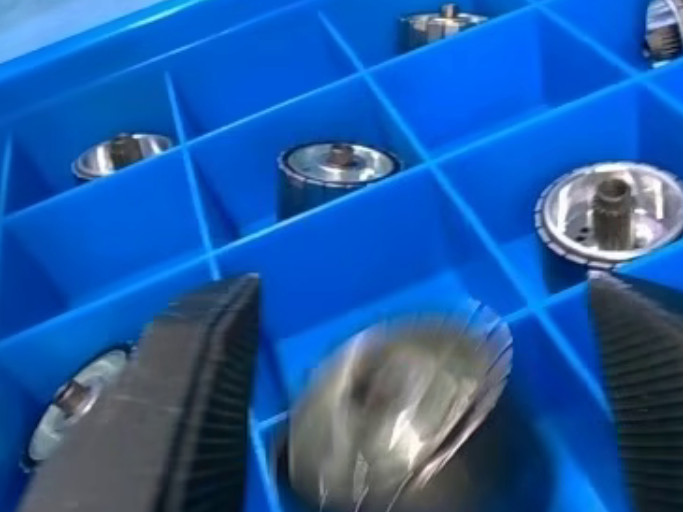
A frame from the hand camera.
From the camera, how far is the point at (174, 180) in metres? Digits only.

0.203

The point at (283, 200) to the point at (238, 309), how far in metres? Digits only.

0.111

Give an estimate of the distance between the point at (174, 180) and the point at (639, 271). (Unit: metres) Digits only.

0.123

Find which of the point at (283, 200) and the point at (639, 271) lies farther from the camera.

point at (283, 200)

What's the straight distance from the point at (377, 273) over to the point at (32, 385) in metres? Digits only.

0.086

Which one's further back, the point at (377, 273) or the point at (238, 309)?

point at (377, 273)

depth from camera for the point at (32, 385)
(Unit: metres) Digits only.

0.173

